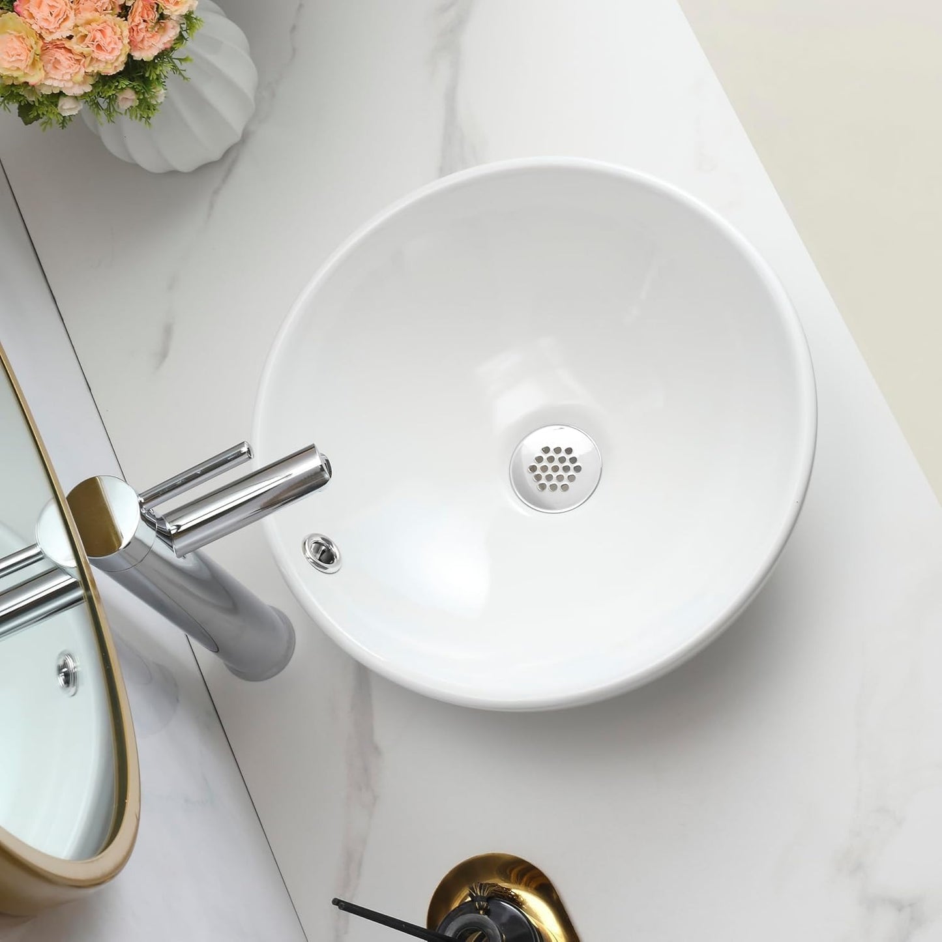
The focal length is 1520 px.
<question>Tell me if point column 220, row 178 is farther away than the sink rim. Answer yes or no.</question>
<answer>Yes</answer>
<question>For this image, determine the depth of the pink flower at column 103, row 42. (Unit: m) Just the number.</question>
<answer>1.081</answer>
<question>How far is the chrome faucet at column 179, row 555 from where the picture was taken? (Unit: m) Just the number.</question>
<answer>0.907</answer>
<question>From the camera's point of view, how much farther is the white ceramic vessel sink at column 560, row 378 than the faucet lever handle at column 196, row 475? (Unit: m) Just the number.</question>
<answer>0.225</answer>
